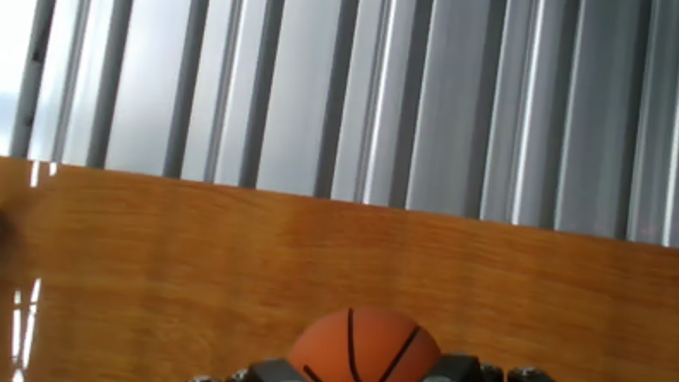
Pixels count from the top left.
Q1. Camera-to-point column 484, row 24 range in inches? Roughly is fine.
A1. 16 inches

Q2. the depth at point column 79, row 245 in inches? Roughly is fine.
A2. 16 inches

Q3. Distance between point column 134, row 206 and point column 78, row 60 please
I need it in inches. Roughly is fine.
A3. 3 inches

